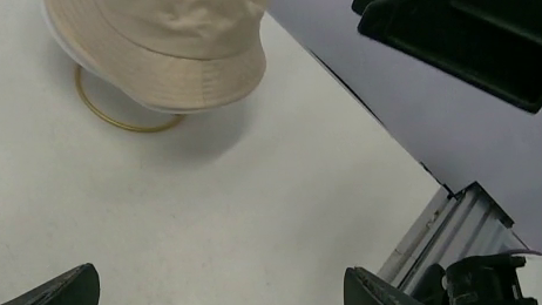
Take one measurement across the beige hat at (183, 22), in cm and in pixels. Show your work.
Actual size ≈ 20.0 cm
Edge pixels: (52, 22), (259, 22)
Size in pixels = 259 - 52 = 207 px
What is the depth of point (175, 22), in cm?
40.1
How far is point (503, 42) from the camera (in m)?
0.185
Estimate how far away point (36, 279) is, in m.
0.426
